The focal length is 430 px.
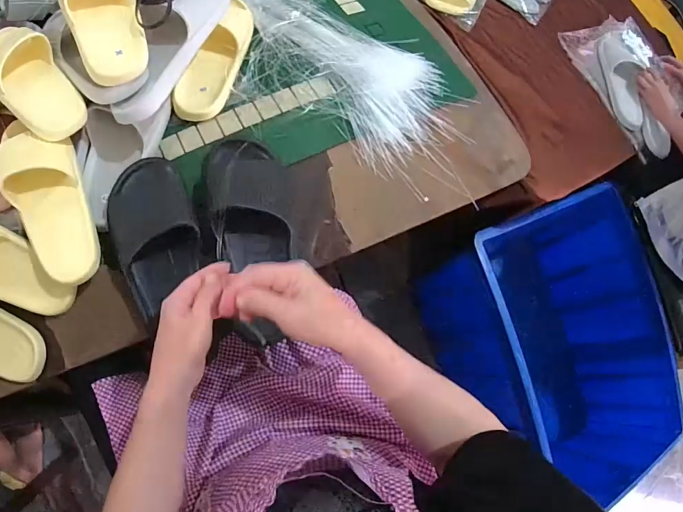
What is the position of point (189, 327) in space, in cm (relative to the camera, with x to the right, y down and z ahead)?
(-14.0, 6.6, 37.1)

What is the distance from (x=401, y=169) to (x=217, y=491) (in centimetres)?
48.4

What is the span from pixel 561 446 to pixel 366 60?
108.7 cm

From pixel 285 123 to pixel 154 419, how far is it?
1.413 feet

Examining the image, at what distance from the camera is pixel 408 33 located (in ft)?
2.249

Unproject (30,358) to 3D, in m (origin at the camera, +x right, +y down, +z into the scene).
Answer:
(-0.401, 0.132, 0.430)

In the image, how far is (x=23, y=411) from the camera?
828 millimetres

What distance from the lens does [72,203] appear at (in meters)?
0.451

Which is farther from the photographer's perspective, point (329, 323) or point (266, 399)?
point (266, 399)

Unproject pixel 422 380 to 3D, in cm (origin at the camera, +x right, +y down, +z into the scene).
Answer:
(7.9, 11.5, 38.2)

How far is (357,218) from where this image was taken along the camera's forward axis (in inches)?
22.80

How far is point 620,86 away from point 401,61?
58.7cm

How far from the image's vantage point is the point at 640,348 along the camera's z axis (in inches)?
32.56

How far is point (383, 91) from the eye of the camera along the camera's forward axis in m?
0.614

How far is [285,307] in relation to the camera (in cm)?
35.7

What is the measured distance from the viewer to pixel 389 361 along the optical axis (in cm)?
37.6

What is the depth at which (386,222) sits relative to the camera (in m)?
0.587

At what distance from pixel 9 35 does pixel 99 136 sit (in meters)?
0.229

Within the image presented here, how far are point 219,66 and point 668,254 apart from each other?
959 millimetres
